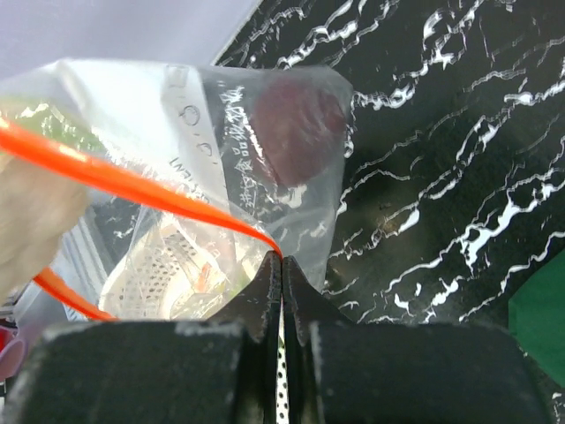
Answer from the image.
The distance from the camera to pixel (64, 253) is 63.1 cm.
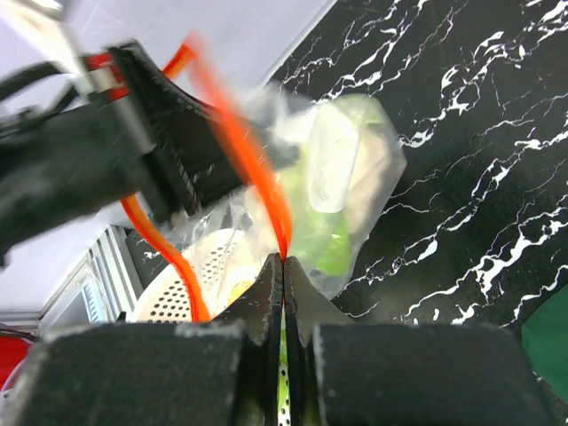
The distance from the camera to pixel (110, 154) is 17.6 cm.
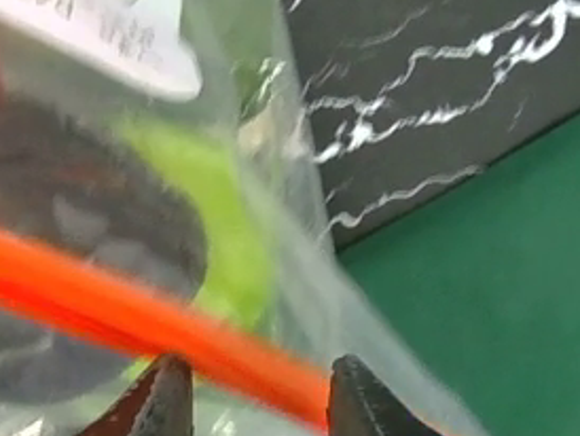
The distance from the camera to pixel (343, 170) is 34.7 cm.
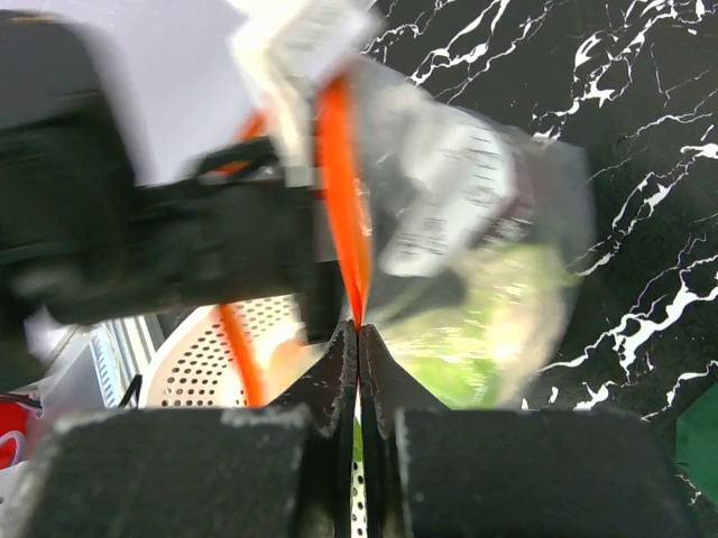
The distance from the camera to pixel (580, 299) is 30.8 cm.
